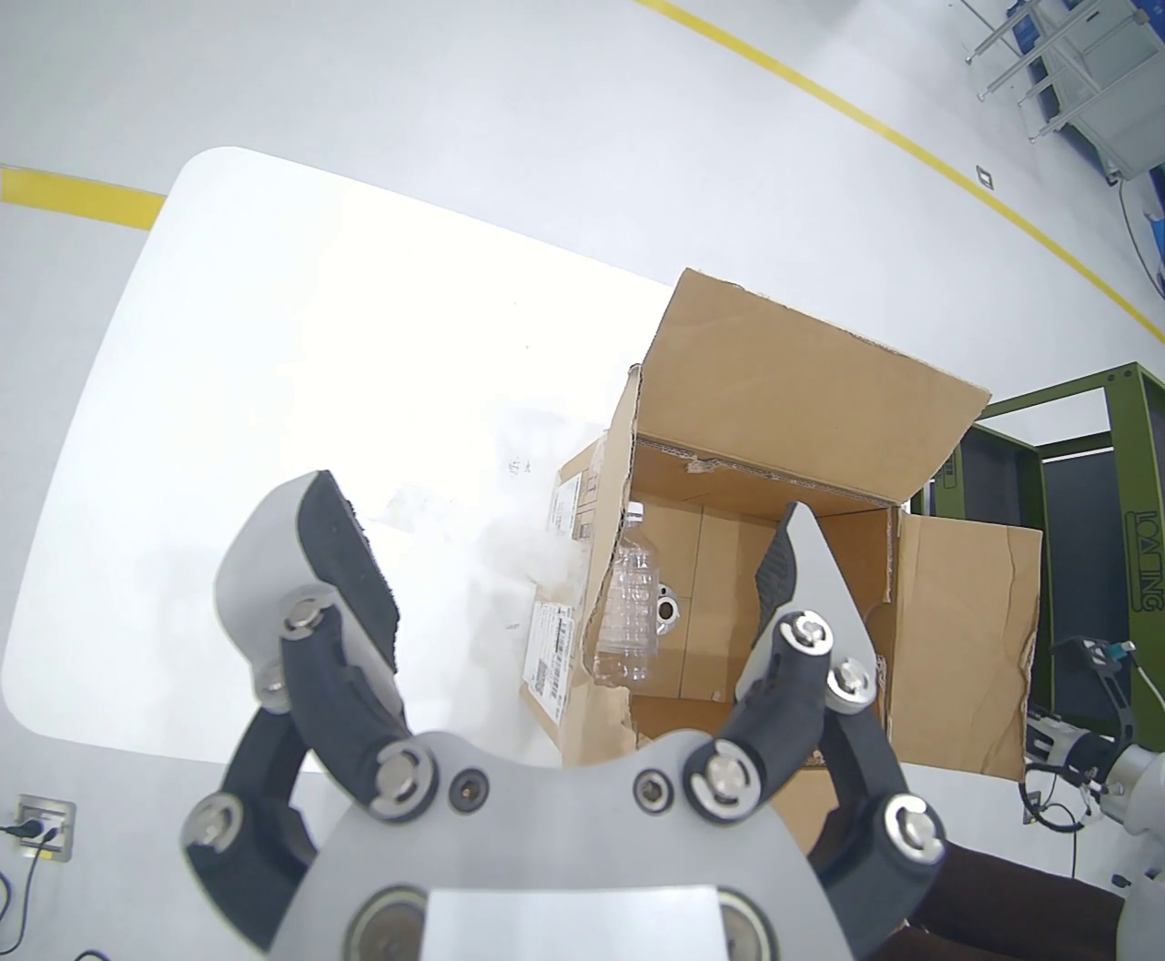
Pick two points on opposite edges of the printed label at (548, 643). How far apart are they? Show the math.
Physical size ≈ 8.6 cm
Opposite edges: (542, 708), (553, 603)
Apparent size = √((553 - 542)² + (708 - 603)²) = 106 px
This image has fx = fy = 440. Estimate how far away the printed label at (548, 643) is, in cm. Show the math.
Distance from the camera = focal length × physical size / apparent size = 440 × 8.6 / 106 = 35.7 cm
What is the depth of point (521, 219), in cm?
120.1
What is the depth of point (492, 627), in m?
0.44
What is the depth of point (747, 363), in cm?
30.7
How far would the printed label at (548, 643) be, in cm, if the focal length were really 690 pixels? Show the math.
Distance from the camera = focal length × physical size / apparent size = 690 × 8.6 / 106 = 56.0 cm
